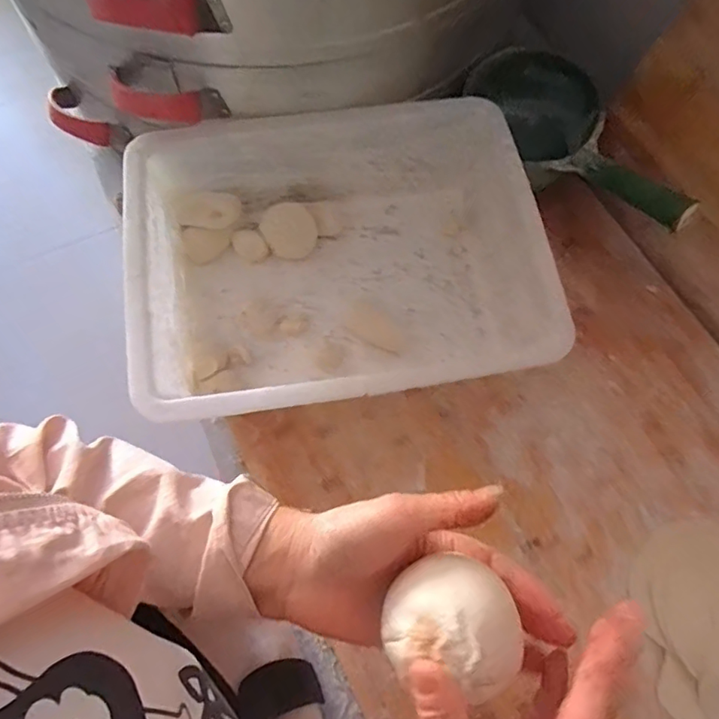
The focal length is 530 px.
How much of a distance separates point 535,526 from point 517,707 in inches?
11.11

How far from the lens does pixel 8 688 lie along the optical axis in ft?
0.582

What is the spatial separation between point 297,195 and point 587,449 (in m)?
0.465

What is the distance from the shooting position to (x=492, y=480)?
58.7 cm

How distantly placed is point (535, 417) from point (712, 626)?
0.265 meters

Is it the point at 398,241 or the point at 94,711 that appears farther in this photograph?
the point at 398,241

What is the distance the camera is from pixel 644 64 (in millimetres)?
592

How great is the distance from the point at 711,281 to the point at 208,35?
643 mm

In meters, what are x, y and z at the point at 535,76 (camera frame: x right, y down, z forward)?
(0.233, -0.376, 0.702)

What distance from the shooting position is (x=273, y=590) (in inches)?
11.36

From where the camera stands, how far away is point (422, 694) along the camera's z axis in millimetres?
239

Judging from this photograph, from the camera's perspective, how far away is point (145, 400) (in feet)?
1.549

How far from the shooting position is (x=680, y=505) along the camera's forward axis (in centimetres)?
58.5

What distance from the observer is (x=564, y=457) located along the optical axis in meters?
0.606

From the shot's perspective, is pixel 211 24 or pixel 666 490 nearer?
pixel 211 24

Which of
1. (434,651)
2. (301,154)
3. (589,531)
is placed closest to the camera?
(434,651)

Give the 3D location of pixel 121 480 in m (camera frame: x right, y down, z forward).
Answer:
(-0.139, 0.071, 0.309)

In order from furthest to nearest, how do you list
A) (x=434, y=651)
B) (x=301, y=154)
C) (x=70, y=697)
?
(x=301, y=154)
(x=434, y=651)
(x=70, y=697)

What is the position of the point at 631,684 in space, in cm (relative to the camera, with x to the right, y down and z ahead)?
(26.9, 32.2, 52.4)

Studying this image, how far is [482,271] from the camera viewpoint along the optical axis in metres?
0.662

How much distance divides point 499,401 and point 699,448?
0.234m

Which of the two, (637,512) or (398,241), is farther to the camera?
(398,241)

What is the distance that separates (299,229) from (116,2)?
283 millimetres
